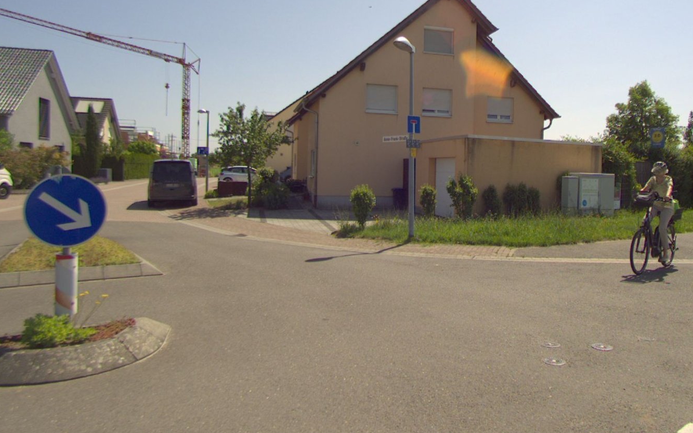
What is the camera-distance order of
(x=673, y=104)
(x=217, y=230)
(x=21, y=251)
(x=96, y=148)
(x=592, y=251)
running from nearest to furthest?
(x=21, y=251)
(x=592, y=251)
(x=217, y=230)
(x=673, y=104)
(x=96, y=148)

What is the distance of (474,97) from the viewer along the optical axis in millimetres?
23027

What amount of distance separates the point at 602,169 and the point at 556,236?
801cm

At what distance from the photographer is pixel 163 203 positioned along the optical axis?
24552mm

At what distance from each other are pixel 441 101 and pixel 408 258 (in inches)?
570

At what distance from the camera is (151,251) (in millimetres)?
11003

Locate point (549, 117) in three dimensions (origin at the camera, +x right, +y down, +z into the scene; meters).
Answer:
(10.53, -4.93, 25.67)

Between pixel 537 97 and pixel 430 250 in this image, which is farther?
pixel 537 97

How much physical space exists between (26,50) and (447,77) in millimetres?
28699

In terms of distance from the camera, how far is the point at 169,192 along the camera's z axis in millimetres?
22352

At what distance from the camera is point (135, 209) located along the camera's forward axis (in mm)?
21772

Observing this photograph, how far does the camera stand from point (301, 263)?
9365 millimetres

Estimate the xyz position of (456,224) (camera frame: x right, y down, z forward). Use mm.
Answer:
(2885, 194, 13306)

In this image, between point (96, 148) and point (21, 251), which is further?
point (96, 148)

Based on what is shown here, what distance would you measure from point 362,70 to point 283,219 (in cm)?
754

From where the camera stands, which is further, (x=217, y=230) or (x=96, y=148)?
(x=96, y=148)

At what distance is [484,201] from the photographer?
1602 cm

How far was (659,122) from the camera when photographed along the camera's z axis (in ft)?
71.5

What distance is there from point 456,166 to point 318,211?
653 cm

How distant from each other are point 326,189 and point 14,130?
69.8 feet

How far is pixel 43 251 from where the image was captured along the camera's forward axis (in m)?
9.16

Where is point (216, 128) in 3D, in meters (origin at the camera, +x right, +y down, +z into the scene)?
(-5.13, -3.39, 20.92)

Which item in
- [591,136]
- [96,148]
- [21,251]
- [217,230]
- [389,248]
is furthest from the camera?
[96,148]
